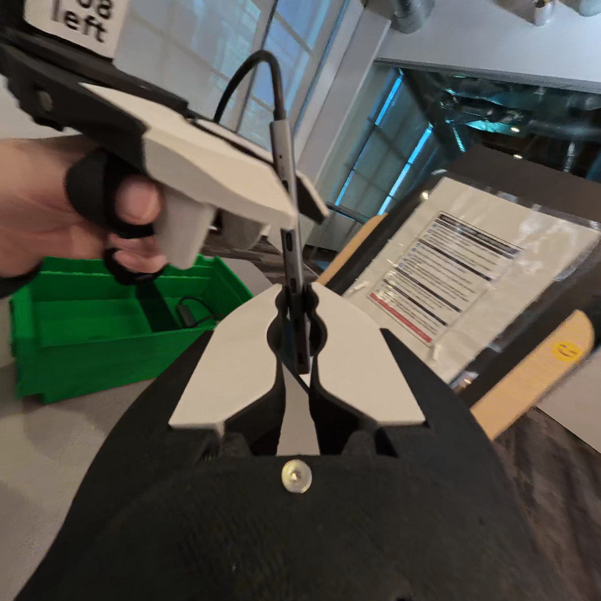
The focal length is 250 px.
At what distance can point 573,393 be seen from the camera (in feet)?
9.193

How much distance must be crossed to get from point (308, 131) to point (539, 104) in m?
2.511

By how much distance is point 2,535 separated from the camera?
0.197 metres

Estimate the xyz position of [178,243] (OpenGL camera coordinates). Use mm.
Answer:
(-53, 25, -110)

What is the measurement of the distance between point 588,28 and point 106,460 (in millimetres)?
3289

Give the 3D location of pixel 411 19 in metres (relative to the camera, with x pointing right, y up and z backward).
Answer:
(1.054, 2.667, -2.394)

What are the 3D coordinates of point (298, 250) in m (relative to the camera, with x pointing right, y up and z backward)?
(-0.001, 0.024, -0.122)

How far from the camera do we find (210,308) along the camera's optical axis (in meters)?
0.546

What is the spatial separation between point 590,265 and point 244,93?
10.515ft

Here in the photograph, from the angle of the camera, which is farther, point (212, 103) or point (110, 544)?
point (212, 103)

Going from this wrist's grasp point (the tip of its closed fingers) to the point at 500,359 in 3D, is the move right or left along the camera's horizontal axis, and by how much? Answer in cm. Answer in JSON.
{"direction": "right", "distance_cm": 25.8}

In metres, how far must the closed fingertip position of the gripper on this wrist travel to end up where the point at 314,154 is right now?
3.567

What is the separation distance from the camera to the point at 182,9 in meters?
1.973

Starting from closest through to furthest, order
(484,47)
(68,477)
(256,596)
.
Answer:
(256,596), (68,477), (484,47)

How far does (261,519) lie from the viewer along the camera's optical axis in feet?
0.146

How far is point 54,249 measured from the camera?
0.153m

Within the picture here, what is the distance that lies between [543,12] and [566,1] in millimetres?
192

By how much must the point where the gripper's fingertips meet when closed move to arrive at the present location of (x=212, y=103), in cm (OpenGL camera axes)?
(-85.6, 191.3, -230.8)

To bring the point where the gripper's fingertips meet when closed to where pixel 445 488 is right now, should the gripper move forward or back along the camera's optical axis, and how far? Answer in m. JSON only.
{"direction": "back", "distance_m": 0.096}

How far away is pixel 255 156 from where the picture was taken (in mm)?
122

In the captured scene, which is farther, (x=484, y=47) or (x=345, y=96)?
(x=345, y=96)

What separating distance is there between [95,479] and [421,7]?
12.264 feet

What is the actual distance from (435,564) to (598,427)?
14.209 feet

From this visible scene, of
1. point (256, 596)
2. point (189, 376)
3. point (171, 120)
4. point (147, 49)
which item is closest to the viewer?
point (256, 596)

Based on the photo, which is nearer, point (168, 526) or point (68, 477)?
point (168, 526)

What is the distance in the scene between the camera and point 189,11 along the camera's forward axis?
78.80 inches

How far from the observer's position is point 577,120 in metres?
2.861
